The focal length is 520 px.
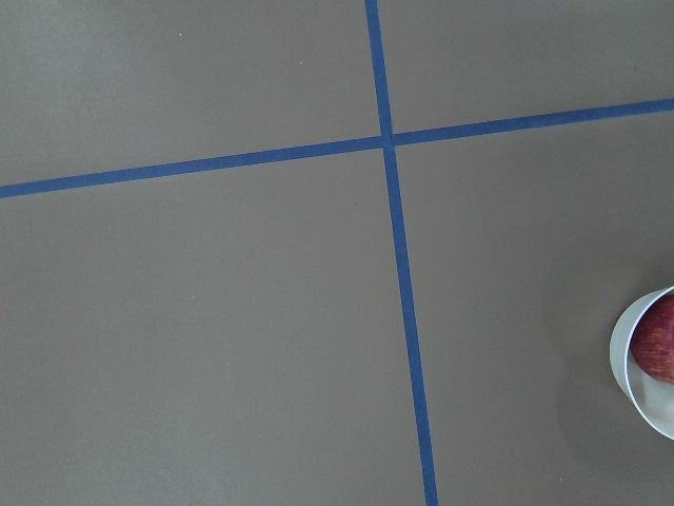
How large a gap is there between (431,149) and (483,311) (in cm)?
13.6

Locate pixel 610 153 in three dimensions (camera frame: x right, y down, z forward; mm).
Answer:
(180, -78, 406)

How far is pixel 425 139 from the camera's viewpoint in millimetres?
412

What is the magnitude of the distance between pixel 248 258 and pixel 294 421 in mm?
137

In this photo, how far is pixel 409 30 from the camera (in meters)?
0.41

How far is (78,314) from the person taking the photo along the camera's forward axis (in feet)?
1.39

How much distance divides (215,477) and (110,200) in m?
0.24

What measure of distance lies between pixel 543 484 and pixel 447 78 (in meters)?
0.33

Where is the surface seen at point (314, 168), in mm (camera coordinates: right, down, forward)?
(-56, -69, 419)

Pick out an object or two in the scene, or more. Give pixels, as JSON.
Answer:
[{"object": "apple", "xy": [660, 339]}]

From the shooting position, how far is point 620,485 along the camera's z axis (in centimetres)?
41.0

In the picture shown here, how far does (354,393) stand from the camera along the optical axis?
16.33 inches

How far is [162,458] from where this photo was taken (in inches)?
16.50

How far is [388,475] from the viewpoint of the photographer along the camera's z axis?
0.41 metres

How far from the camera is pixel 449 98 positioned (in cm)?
41.1
